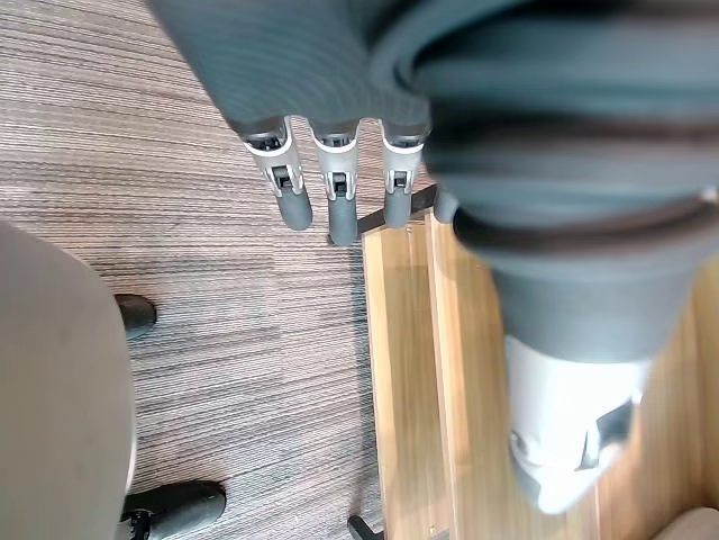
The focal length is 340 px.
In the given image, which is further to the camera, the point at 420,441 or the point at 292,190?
the point at 420,441

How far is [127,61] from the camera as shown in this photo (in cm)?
48.1

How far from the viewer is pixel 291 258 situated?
59.6 centimetres

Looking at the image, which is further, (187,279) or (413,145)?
(187,279)

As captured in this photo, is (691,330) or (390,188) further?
(691,330)

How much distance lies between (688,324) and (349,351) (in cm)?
47.9

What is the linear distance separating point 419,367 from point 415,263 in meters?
0.180

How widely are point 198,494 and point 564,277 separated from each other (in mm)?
615

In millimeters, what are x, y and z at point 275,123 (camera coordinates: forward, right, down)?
(101, -28, -47)

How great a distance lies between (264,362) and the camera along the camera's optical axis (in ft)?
1.867

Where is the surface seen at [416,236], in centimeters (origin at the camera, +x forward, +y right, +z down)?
(59.9, 8.3, -7.7)

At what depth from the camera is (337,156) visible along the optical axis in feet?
0.419

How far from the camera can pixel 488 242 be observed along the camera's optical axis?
0.203 ft

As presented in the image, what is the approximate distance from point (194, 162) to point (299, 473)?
540 mm

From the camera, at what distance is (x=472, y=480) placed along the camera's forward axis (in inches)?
15.60

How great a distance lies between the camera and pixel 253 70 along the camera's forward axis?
6.8 centimetres

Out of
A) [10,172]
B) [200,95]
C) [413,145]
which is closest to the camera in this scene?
[413,145]

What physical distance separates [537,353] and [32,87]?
64.4 centimetres

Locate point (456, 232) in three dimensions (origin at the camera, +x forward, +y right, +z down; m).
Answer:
(0.071, 0.018, -0.010)

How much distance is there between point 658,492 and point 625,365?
0.349 m

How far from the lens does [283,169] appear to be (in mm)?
133

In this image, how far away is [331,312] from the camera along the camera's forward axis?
631 mm

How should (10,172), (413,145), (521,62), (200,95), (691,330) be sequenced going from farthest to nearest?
(200,95), (10,172), (691,330), (413,145), (521,62)
